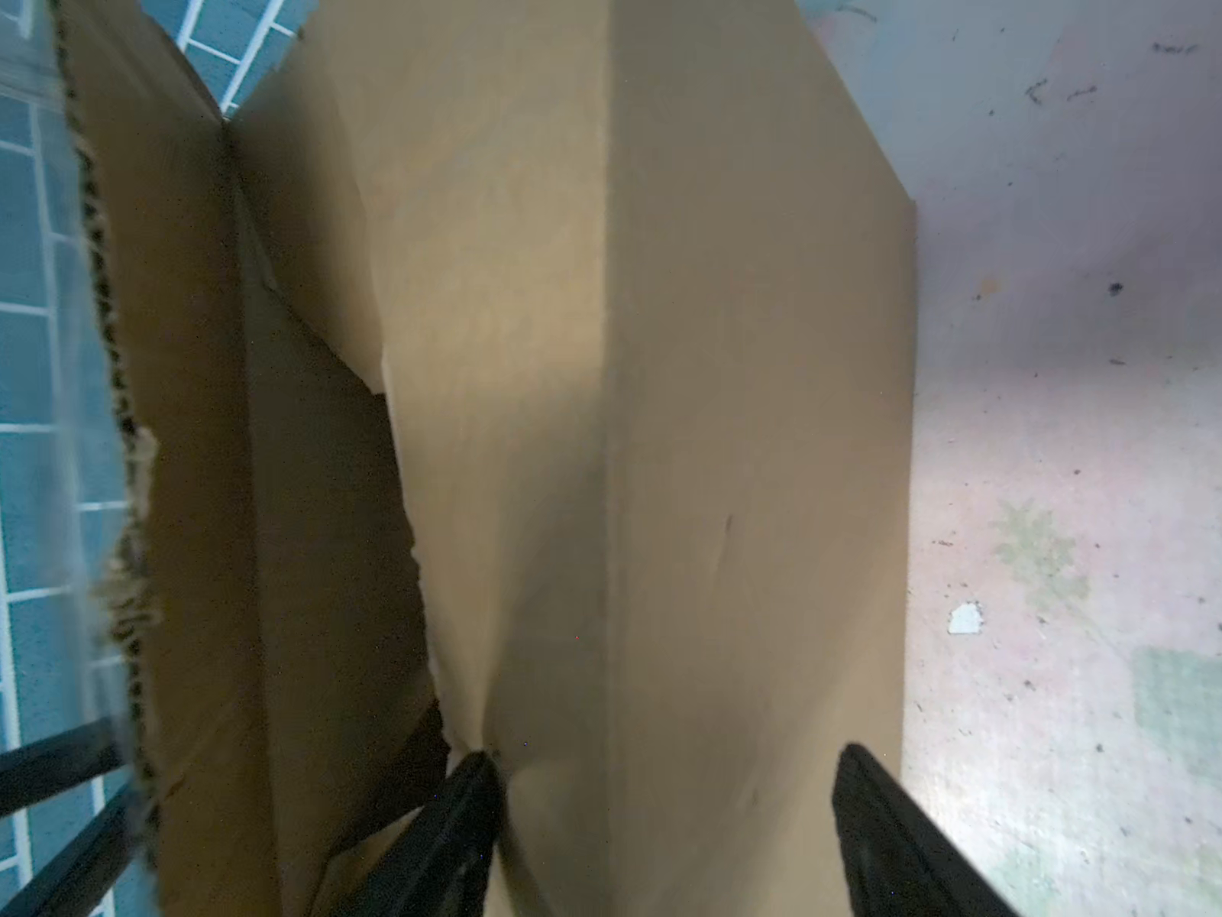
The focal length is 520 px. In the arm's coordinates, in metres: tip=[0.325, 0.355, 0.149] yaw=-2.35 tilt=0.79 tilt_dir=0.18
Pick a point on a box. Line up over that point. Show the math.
Box: at (558, 221)
Going straight down, the gripper lands at: (654, 776)
Gap right in the picture ≈ 0.008 m (measured parallel to the ground, though from here the point appears left of the landing spot)
Gap up in the picture ≈ 0.082 m
Picture right, in the arm's axes = (cos(yaw), sin(yaw)) = (cos(-2.35), sin(-2.35)) = (-0.703, -0.711)
Picture up, in the arm's axes = (-sin(yaw), cos(yaw)) = (0.711, -0.703)
Move = gap right * picture right + gap up * picture up = 0.008 * (-0.703, -0.711) + 0.082 * (0.711, -0.703) = (0.053, -0.063) m
Goal = tip + move = (0.325, 0.355) + (0.053, -0.063) = (0.378, 0.292) m
Distance to move = sqrt(0.053^2 + (-0.063)^2) = 0.082 m
Already lined up (within 0.02 m)? 0.082 >= 0.02, so no
